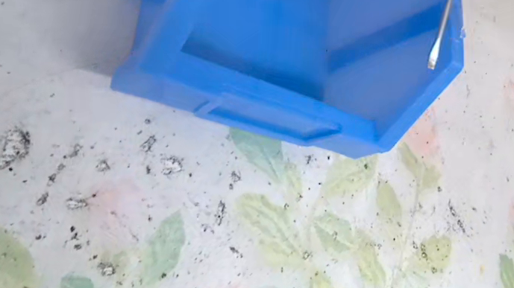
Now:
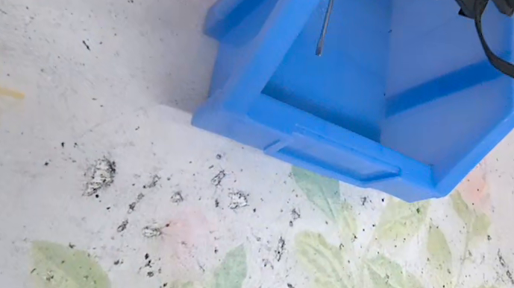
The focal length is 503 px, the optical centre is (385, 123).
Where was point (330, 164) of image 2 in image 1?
[268, 124]
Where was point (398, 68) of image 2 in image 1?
[340, 22]
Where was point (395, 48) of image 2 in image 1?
[336, 1]
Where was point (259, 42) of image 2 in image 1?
out of view
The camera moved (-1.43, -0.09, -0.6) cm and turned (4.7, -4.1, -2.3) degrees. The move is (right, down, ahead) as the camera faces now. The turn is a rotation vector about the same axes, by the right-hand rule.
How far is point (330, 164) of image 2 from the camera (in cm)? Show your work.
Match in image 1: (268, 124)
Lens distortion: small
Corrected for the turn = (268, 124) rotated by (-4.7, 4.1, 2.3) degrees = (304, 161)
Parallax in x = 304 - 330 = -26 px
Pixels from centre = 304 - 385 = -81 px
Depth = (focal length * move right - pixels from centre * move ahead) / parallax = (503 * (-1.43) - (-81) * (-0.6)) / (-26) = (-719.29 - 48.6) / (-26) = -767.89 / (-26) = 29.5 cm
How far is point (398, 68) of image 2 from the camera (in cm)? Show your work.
Match in image 1: (340, 22)
Lens distortion: small, but non-square pixels can throw off triangulation
Depth ~ 37.3 cm
